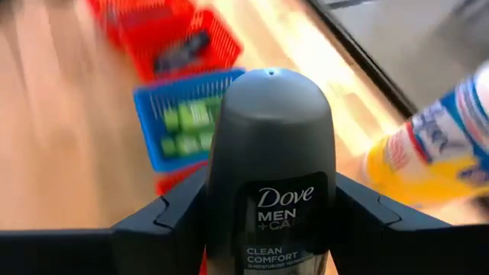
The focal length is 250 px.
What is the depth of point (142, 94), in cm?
30.7
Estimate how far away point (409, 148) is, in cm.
28.1
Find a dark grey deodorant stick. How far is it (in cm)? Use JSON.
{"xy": [270, 191], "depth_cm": 7.0}
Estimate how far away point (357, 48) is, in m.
0.49
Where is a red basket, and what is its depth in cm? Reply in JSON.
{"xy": [151, 37], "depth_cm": 38.1}
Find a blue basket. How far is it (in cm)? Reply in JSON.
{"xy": [160, 96], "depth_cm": 32.1}
